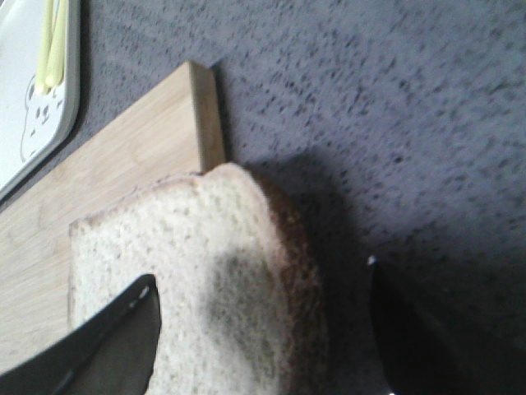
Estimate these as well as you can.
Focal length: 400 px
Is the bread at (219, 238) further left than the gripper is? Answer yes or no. Yes
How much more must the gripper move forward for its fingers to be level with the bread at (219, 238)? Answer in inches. 1 inch.
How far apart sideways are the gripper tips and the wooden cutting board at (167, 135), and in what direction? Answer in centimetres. It comes to 5 centimetres left.
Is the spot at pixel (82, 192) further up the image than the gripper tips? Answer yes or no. Yes.
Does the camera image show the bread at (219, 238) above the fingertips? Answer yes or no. Yes.
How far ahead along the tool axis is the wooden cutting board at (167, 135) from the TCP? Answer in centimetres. It's 10 centimetres.
